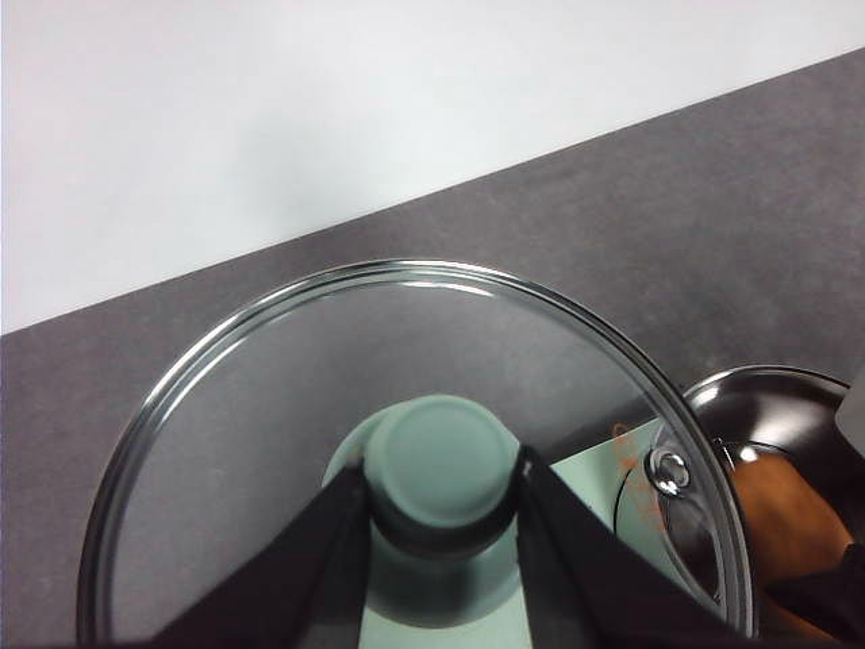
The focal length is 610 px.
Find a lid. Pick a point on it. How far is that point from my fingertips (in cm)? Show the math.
Where the fingertips would meet: pixel (447, 472), depth ~ 12.3 cm
Lid: pixel (223, 453), depth ~ 17.0 cm
Forward = object depth - fingertip depth = 17.0 - 12.3 = 4.7 cm
Right of the fingertips ~ -6.1 cm
Down from the fingertips ~ 0.6 cm
Straight-line distance = sqrt(forward**2 + right**2 + down**2) = sqrt(4.7**2 + (-6.1)**2 + 0.6**2) = 7.7 cm
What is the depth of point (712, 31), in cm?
61.9
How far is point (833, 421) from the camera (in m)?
0.352
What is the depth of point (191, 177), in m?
0.503
